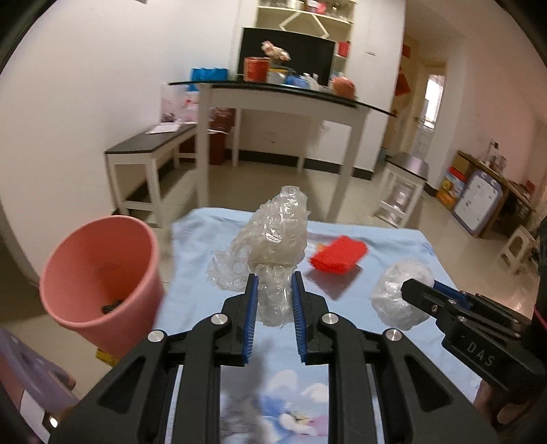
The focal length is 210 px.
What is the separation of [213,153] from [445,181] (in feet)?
9.06

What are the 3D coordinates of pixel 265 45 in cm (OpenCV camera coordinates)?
(-6.3, -120.7, 102.9)

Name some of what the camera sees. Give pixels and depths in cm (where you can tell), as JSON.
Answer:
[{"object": "pink bin", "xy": [99, 277], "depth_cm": 31.0}, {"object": "white desk", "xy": [284, 102], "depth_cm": 66.3}, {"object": "purple stool", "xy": [27, 369]}, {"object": "low bench", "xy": [150, 150], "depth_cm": 79.7}]

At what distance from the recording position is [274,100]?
0.66 m

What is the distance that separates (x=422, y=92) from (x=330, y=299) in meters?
3.73

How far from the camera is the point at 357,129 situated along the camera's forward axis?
716 millimetres

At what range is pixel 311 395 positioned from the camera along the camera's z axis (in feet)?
0.55

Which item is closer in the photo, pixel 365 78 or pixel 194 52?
pixel 194 52

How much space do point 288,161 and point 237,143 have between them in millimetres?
522

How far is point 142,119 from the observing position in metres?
1.04

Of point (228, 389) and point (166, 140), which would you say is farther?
point (166, 140)

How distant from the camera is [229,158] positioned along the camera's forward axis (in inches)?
75.82

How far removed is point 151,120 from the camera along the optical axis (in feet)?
3.81

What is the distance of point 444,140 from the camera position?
6.094 feet

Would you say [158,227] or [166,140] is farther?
[158,227]

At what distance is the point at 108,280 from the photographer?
0.33 metres

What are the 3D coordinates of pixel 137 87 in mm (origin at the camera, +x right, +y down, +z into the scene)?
(-826, -825, 858)

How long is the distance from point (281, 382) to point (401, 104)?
3796mm
